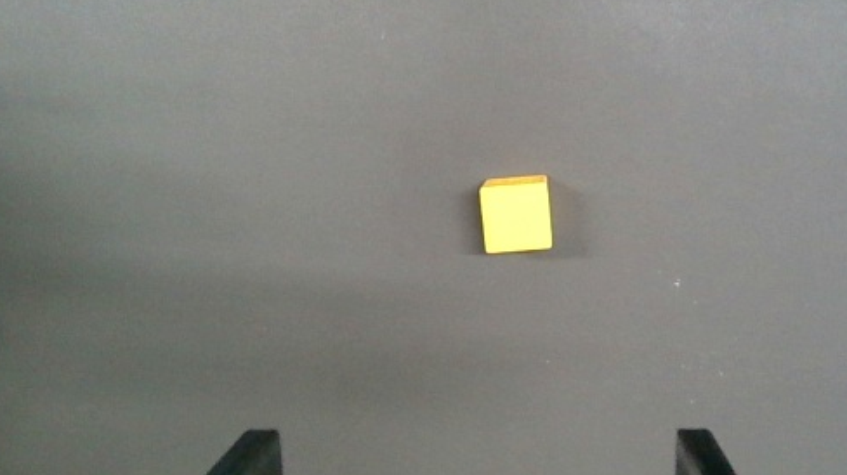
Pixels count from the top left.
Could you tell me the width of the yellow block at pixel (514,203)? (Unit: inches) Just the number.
1.9
